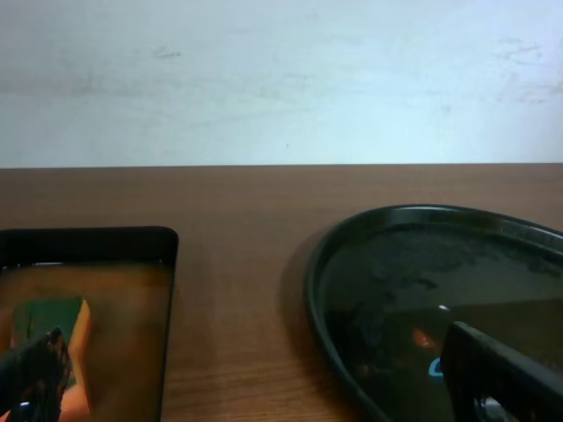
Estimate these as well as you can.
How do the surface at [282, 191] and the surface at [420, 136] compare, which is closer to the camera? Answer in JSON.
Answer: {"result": "surface at [282, 191]"}
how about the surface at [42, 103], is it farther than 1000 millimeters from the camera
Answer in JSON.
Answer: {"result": false}
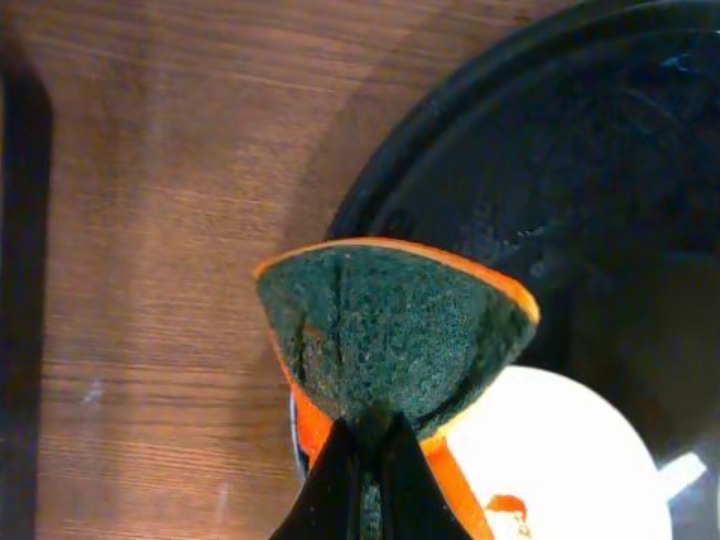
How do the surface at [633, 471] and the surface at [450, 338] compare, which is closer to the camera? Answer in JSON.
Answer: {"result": "surface at [450, 338]"}
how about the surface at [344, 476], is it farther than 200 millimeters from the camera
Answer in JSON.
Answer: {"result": false}
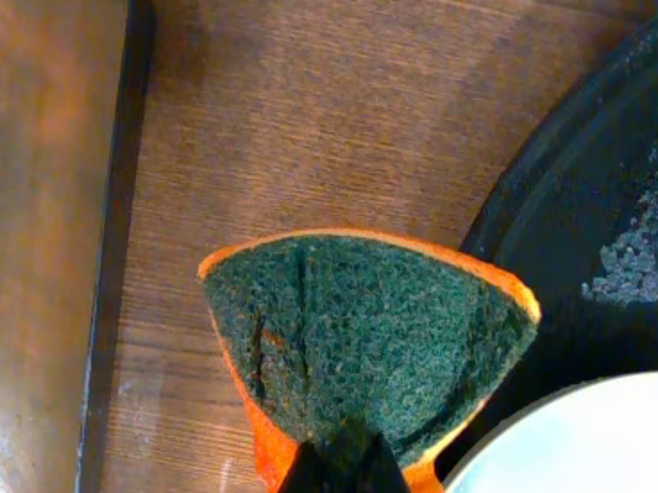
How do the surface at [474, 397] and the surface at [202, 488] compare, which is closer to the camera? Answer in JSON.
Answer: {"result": "surface at [474, 397]"}
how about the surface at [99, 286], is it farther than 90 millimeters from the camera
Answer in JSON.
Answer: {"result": true}
